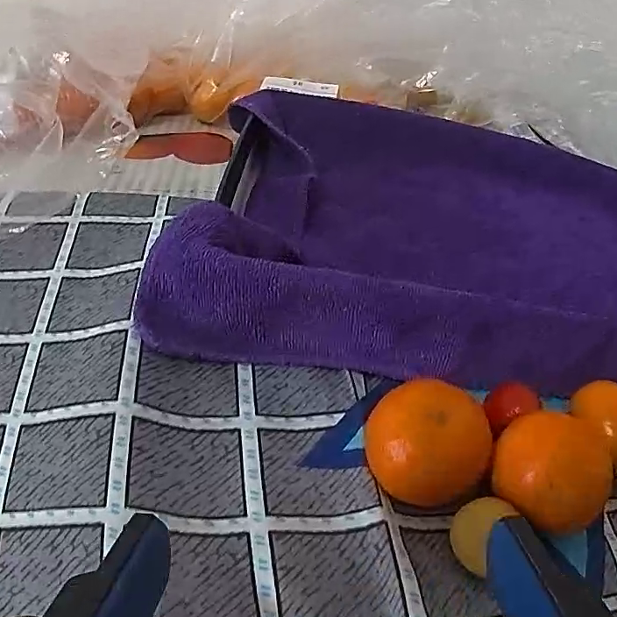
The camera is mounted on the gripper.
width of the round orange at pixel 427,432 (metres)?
0.039
